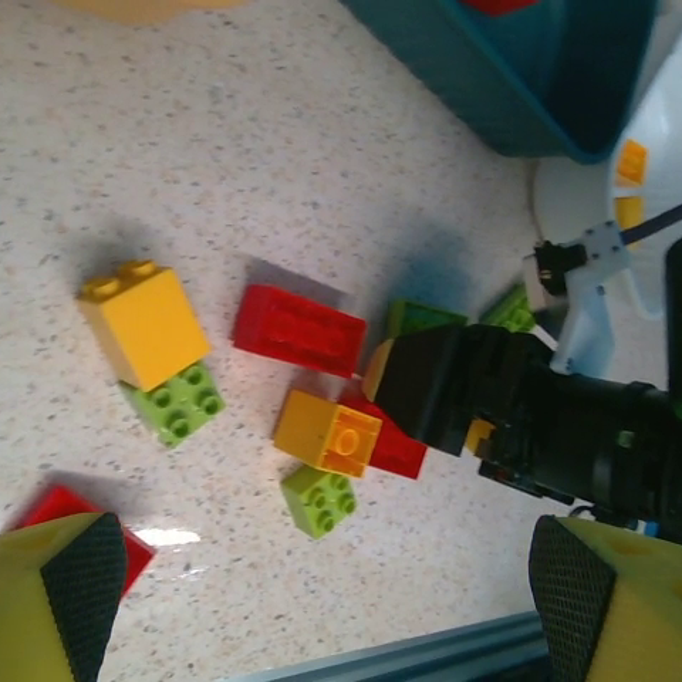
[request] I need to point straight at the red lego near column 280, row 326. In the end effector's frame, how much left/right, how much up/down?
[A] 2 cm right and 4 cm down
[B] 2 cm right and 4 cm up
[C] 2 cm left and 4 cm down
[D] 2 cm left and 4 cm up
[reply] [C]
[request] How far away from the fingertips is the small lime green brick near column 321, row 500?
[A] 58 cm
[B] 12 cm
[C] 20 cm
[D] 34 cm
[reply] [C]
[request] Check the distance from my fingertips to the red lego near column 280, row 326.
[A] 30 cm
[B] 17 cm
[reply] [B]
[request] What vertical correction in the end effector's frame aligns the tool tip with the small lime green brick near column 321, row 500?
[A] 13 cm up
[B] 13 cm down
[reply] [B]
